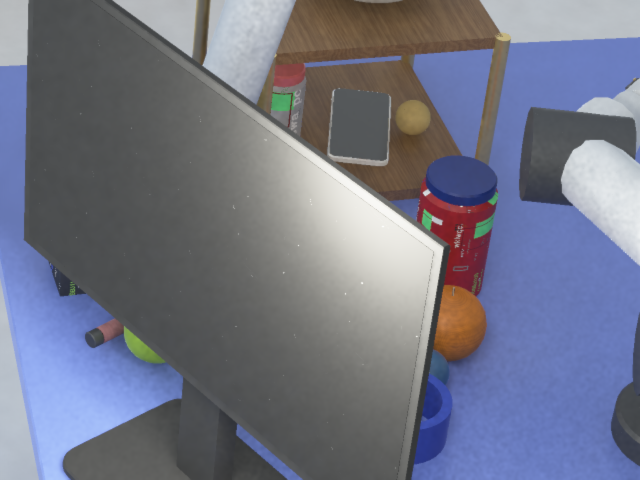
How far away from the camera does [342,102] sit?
2685mm

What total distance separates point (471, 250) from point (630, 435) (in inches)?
11.10

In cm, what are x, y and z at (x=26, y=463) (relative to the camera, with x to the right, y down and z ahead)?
(-44.7, 34.0, 332.3)

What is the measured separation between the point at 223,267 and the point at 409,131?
0.73 metres

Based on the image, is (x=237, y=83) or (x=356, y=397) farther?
(x=237, y=83)

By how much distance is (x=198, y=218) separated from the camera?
195.4 cm

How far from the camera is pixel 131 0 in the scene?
14.518 ft

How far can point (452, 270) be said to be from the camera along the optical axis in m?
2.39

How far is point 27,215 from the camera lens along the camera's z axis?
2.19 m

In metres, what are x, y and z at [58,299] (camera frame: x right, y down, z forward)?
(-0.284, 0.065, 2.365)

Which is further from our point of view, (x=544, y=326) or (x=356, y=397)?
(x=544, y=326)

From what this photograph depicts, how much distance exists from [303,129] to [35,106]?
1.963 feet

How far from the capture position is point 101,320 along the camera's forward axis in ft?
7.69

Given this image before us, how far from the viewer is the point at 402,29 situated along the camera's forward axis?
2.46 m

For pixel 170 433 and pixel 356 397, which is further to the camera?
pixel 170 433

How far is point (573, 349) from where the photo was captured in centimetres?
238.3

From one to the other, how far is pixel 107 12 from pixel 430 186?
0.53m

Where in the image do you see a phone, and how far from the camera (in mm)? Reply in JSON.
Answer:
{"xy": [359, 127], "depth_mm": 2645}
